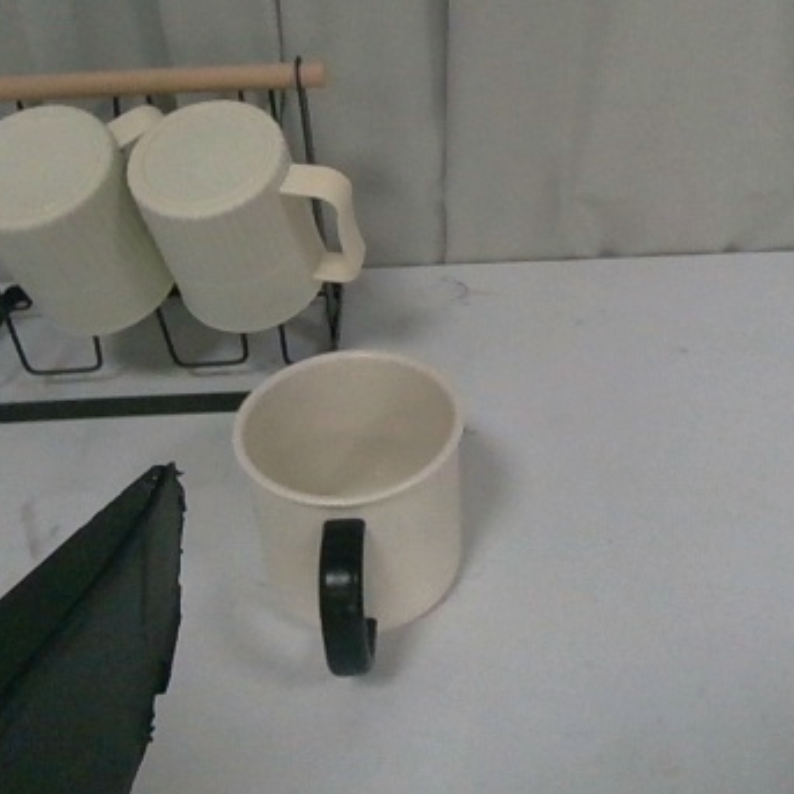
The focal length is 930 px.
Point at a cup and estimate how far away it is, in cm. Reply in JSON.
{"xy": [346, 443], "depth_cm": 43.9}
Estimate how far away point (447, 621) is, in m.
0.393
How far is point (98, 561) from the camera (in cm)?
8.2
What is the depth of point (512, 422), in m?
0.502
